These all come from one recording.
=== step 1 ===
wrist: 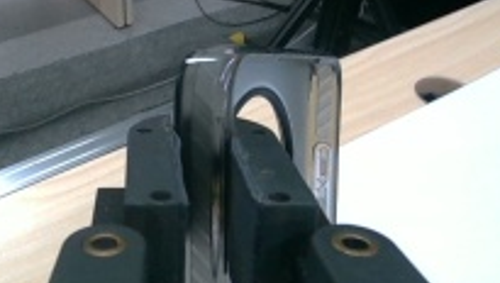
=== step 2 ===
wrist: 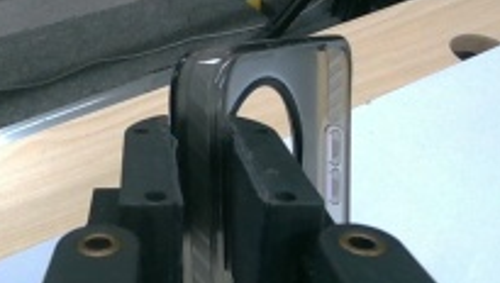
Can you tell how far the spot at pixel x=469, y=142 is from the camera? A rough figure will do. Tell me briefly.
Estimated at 0.36 meters.
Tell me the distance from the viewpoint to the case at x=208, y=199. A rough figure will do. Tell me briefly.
It's roughly 0.10 meters from the lens.
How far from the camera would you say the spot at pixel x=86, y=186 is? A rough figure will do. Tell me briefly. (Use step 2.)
Looks like 0.32 meters.
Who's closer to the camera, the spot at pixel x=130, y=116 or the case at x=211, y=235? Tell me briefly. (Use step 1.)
Closer: the case at x=211, y=235
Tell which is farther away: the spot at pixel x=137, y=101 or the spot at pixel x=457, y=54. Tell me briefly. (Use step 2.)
Probably the spot at pixel x=457, y=54.
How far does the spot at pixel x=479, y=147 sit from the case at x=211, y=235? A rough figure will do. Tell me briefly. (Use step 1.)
My estimate is 0.34 meters.
